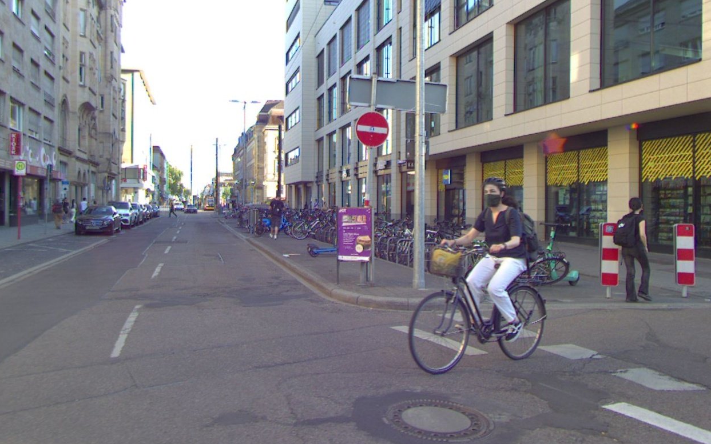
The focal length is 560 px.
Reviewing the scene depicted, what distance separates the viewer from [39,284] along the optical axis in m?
10.5

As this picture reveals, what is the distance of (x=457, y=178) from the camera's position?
96.3ft

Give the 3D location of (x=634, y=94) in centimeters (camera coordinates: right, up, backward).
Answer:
(733, 328, -1572)

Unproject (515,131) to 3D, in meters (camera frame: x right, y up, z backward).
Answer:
(5.74, 3.19, -21.15)

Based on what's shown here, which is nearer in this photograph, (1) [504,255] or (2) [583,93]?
(1) [504,255]

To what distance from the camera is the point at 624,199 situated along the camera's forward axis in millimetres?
18038

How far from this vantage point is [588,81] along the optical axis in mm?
17507

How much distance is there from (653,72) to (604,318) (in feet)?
31.3

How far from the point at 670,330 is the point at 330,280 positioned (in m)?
5.00

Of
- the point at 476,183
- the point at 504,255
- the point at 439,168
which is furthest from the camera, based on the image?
the point at 439,168

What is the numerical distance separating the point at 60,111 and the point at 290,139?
1149 inches

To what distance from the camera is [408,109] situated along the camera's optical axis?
967 cm

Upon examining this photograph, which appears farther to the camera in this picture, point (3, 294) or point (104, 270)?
point (104, 270)

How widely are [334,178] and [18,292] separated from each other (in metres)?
42.7

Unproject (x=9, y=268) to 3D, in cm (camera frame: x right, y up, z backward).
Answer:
(-814, -106, -1251)

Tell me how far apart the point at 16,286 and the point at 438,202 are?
2460 centimetres

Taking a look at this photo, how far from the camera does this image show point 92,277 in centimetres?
1133

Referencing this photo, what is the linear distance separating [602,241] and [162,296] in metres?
7.38

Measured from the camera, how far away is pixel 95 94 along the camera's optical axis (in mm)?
54606

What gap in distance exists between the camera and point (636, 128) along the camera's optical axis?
58.4 ft

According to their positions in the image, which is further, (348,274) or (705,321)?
(348,274)

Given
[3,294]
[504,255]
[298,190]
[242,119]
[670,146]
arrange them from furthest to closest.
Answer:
[298,190]
[242,119]
[670,146]
[3,294]
[504,255]

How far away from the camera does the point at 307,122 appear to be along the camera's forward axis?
61.1 metres
